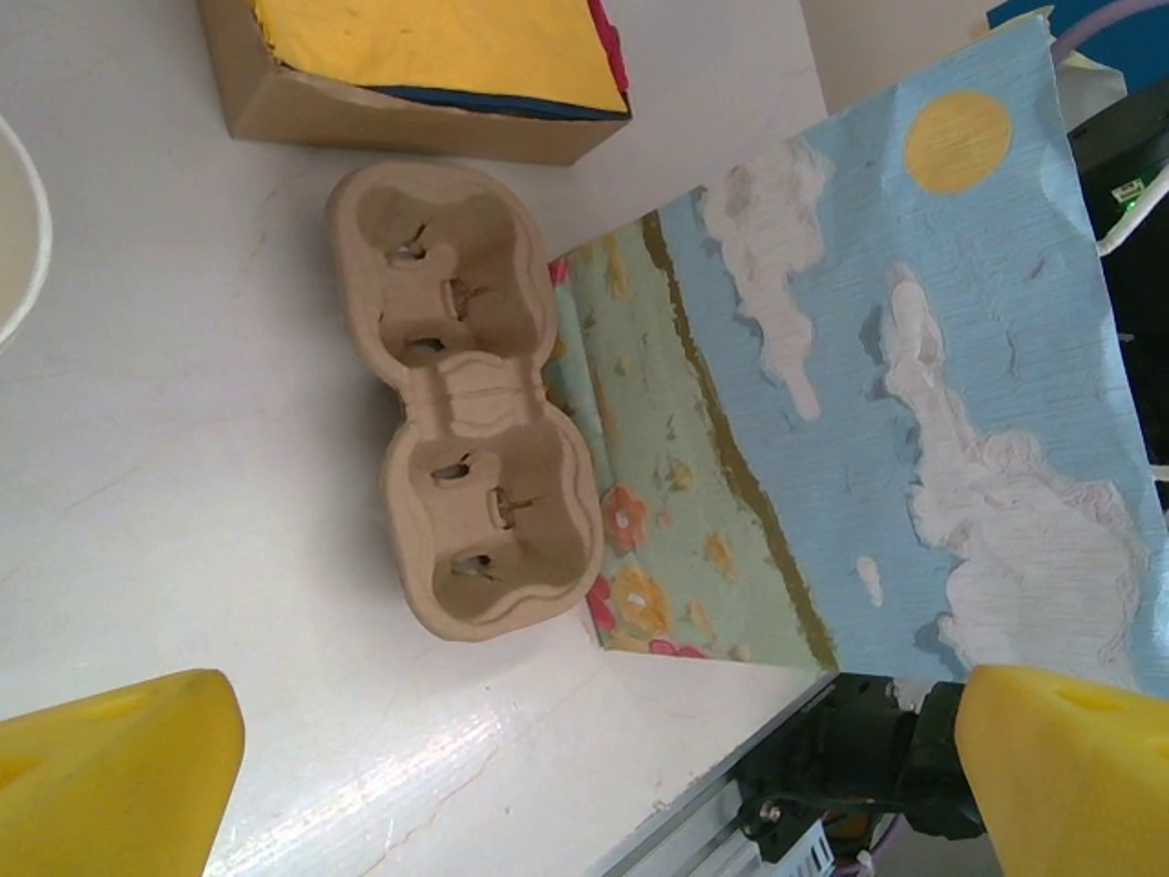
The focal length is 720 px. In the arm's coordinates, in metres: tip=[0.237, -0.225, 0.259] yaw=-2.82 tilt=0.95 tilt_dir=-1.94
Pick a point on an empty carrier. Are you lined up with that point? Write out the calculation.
Empty carrier: at (466, 421)
Going straight down, the gripper lands at: (179, 643)
Offset right in the image ≈ 0.093 m
Offset up in the image ≈ 0.092 m
Image right, in the arm's axes = (cos(yaw), sin(yaw)) = (cos(-2.82), sin(-2.82)) = (-0.949, -0.316)
Image up, in the arm's axes = (-sin(yaw), cos(yaw)) = (0.316, -0.949)
Move = offset right · image right + offset up · image up = 0.093 · (-0.949, -0.316) + 0.092 · (0.316, -0.949) = (-0.059, -0.117) m
Target = tip + move = (0.237, -0.225) + (-0.059, -0.117) = (0.178, -0.342) m
Distance to move = √((-0.059)² + (-0.117)²) = 0.131 m
Lined up (within 0.02 m)? 0.131 ≥ 0.02, so no
